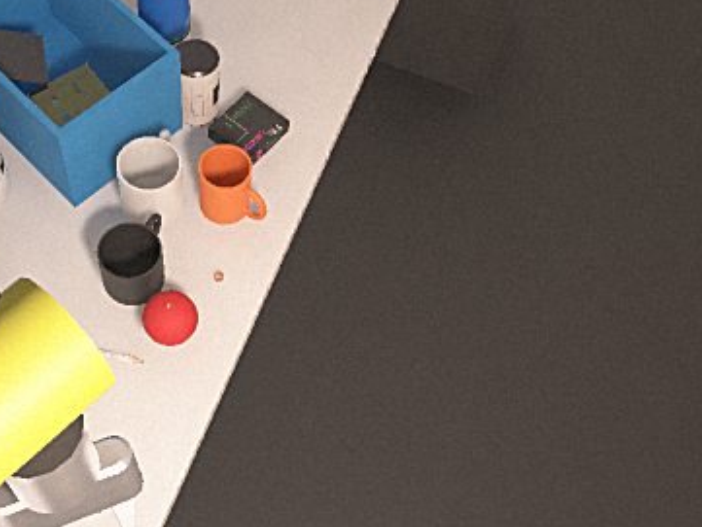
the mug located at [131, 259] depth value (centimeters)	131
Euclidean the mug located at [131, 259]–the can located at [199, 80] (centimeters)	26
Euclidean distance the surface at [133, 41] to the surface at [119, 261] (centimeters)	30
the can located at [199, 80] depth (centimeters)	133
